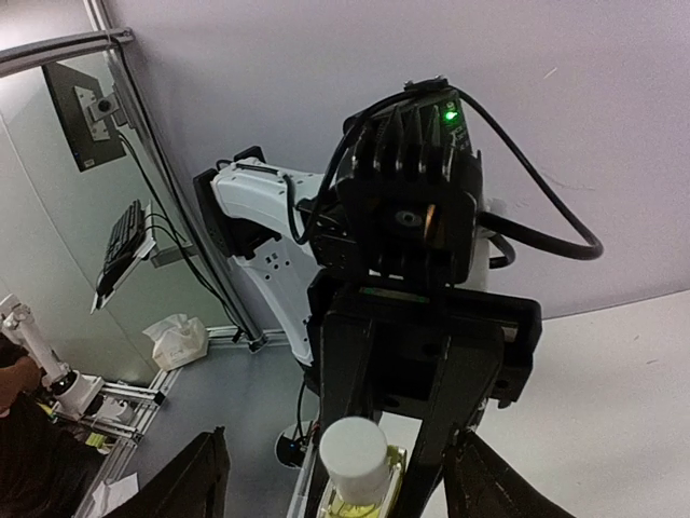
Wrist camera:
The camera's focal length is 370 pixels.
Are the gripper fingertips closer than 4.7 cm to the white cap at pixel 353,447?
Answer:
yep
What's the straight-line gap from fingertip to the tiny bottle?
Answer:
2.2 cm
